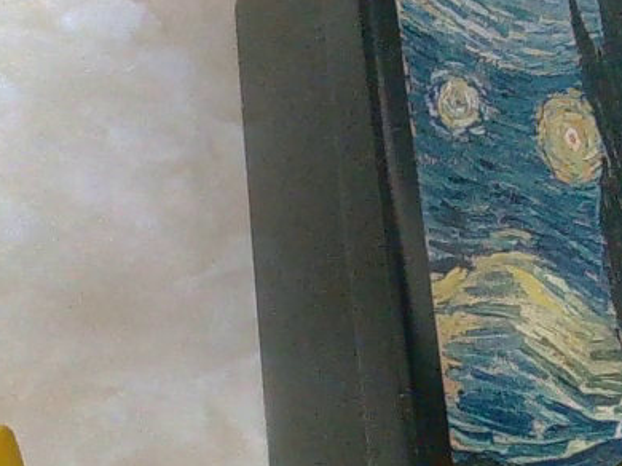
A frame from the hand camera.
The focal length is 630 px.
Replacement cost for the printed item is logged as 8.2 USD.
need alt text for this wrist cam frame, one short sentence A dark-edged item with a swirling blue and yellow painted design rests on a pale mottled surface.
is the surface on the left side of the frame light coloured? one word Yes
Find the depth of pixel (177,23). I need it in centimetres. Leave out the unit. 17.3
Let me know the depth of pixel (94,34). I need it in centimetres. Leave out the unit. 16.5
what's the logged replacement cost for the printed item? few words 8.2 USD
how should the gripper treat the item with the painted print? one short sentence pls Grip it gently by its plain dark edges so the printed artwork doesn't get scratched.
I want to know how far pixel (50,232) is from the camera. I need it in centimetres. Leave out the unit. 15.3
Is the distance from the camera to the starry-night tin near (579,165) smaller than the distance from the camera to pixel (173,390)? Yes.
